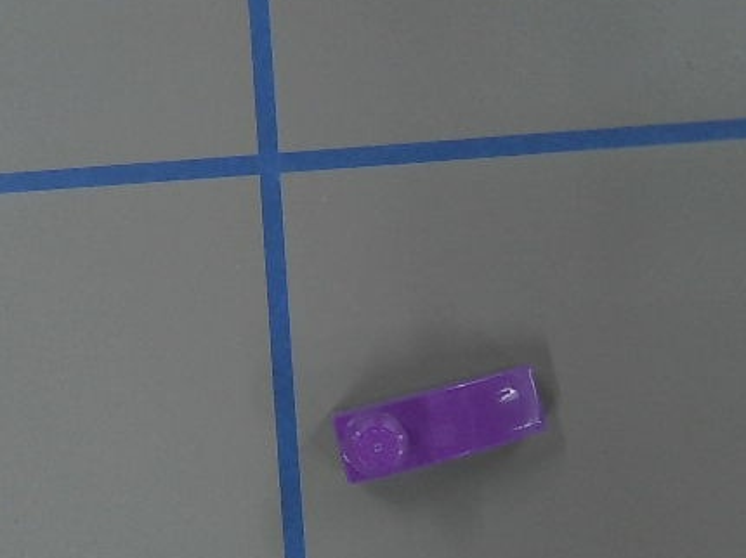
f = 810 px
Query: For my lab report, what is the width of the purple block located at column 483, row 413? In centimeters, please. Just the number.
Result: 2.9
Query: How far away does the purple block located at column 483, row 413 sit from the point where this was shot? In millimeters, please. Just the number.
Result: 346
